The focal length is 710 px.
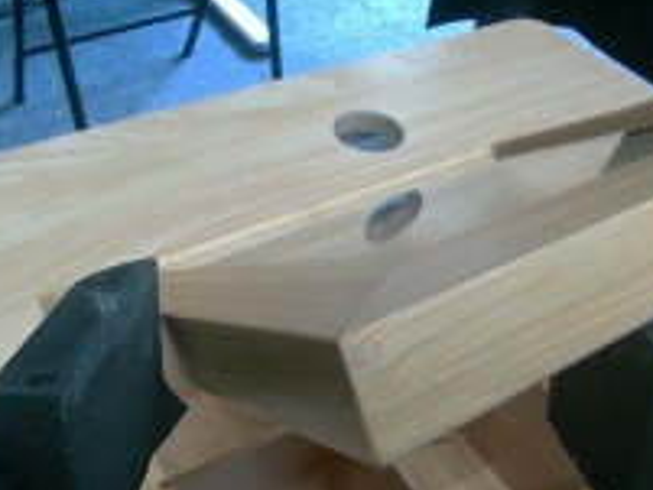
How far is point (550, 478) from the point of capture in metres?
0.28

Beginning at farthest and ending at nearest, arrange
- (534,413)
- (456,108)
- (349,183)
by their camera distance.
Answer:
(456,108) → (349,183) → (534,413)

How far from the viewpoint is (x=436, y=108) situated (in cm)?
53.1

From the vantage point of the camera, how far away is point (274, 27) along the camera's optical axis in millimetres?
1386

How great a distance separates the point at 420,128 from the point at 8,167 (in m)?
0.28

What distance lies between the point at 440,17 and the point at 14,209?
1287 millimetres

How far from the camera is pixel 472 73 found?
575 mm

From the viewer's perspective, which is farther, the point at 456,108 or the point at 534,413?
the point at 456,108

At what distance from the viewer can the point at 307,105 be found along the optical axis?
51.7 cm

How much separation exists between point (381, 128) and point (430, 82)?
7.9cm

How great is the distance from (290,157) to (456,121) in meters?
0.13

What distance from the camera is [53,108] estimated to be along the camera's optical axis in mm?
1483

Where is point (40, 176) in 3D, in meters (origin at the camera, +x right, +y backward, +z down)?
(-0.177, -0.431, -0.042)

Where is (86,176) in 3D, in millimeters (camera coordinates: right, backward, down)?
(-150, -436, -42)

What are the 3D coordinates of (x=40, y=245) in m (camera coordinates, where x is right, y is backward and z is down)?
(-0.160, -0.388, 0.000)

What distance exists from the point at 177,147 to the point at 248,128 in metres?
0.05

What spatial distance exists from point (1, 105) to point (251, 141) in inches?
47.49

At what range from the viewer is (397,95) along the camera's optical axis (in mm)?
538

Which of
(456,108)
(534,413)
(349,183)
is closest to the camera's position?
(534,413)

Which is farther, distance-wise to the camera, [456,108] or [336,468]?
[456,108]

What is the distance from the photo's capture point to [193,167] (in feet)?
1.48

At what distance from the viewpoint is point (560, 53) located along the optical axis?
61.3 cm
